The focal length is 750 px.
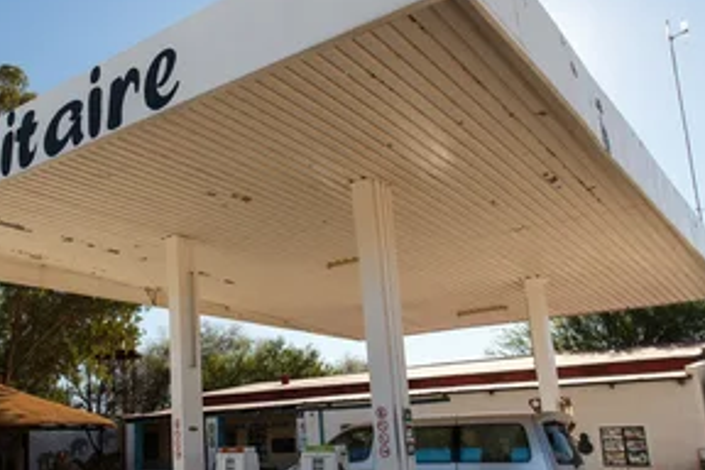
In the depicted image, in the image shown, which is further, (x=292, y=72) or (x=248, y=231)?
(x=248, y=231)

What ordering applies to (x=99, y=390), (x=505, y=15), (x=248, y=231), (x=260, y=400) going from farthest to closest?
(x=99, y=390) → (x=260, y=400) → (x=248, y=231) → (x=505, y=15)

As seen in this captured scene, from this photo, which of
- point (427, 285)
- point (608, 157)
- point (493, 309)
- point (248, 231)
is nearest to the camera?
point (608, 157)

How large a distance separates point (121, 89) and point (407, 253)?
24.2 ft

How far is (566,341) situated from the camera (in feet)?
122

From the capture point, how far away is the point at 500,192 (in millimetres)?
11439

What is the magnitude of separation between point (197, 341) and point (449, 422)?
3.94m

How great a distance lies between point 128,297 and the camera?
54.4ft

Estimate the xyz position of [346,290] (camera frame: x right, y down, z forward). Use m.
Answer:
(-0.18, 1.23, 16.90)

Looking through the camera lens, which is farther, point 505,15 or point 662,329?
point 662,329

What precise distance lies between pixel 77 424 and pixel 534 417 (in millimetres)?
15789

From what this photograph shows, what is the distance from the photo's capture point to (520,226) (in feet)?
42.7

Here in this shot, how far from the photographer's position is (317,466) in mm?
9666

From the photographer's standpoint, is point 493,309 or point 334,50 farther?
point 493,309

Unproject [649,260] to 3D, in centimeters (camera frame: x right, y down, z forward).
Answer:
(545, 54, 1554)

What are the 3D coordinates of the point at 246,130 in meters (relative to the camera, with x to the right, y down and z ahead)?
(-1.25, -1.21, 8.79)

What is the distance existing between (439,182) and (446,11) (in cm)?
425

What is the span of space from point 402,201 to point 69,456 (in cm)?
2029

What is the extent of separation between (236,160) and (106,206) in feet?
8.08

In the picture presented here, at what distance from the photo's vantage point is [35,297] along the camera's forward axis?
83.3ft

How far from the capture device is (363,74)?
309 inches

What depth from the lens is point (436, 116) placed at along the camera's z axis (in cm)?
889

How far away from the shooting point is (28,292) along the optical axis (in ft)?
83.2
